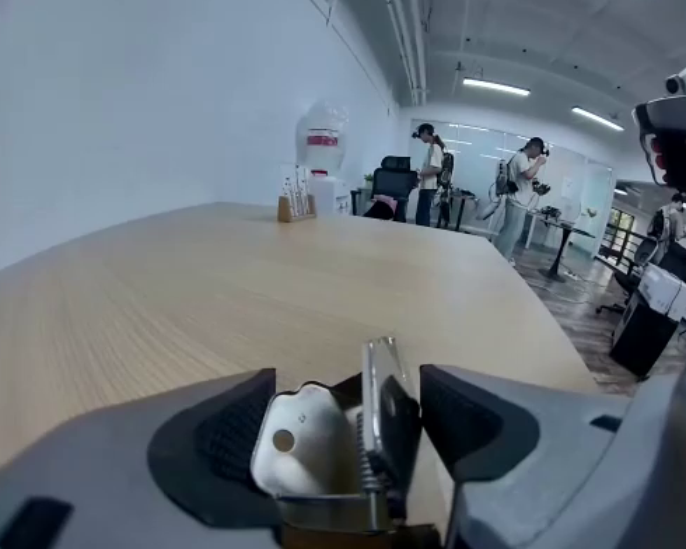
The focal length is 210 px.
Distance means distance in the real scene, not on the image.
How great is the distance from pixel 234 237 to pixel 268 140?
938 millimetres

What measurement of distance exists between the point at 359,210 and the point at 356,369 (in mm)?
2394

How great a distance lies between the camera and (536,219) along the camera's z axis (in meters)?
3.522

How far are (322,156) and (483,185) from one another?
4596mm

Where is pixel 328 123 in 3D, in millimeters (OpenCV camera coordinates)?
(-99, -940, 1148)

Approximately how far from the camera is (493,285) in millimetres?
259

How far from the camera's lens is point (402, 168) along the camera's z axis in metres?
2.185

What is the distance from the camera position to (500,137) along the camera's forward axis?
3.530m

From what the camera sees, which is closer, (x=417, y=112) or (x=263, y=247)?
(x=263, y=247)

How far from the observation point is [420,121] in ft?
13.130

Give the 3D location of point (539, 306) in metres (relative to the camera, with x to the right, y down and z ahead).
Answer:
(0.251, 0.043, 0.209)

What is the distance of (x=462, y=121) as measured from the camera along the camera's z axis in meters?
3.686

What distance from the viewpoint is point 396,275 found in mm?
272

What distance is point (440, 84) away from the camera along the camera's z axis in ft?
11.336

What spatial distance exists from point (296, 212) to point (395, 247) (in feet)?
0.932

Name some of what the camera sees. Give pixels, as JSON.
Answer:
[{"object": "small clip", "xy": [315, 450]}]

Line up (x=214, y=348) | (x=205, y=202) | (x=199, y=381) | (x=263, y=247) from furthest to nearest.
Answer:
(x=205, y=202)
(x=263, y=247)
(x=214, y=348)
(x=199, y=381)

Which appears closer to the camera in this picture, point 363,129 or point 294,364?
point 294,364
